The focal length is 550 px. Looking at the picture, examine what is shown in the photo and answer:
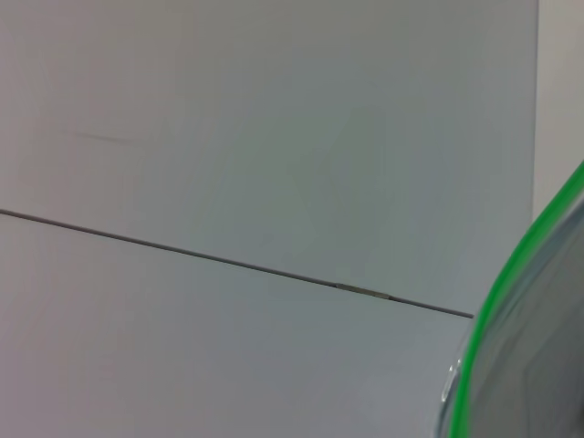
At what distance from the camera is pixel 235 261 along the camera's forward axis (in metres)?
0.428

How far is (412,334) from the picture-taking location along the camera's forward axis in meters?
0.432

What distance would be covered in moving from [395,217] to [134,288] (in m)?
0.209

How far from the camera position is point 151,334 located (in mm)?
414

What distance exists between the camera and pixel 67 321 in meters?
0.411

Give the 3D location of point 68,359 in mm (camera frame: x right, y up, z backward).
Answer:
(-157, -100, -405)

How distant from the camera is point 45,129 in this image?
0.432m

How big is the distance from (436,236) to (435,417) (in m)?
0.137

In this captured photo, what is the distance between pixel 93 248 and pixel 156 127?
0.105m

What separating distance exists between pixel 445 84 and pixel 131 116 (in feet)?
0.839

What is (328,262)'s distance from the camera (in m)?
0.433

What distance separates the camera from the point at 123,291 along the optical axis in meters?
0.419

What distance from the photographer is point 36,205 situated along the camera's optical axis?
42.3cm

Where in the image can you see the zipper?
(488, 300)

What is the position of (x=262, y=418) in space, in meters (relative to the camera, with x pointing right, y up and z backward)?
(-0.017, -0.143, -0.407)
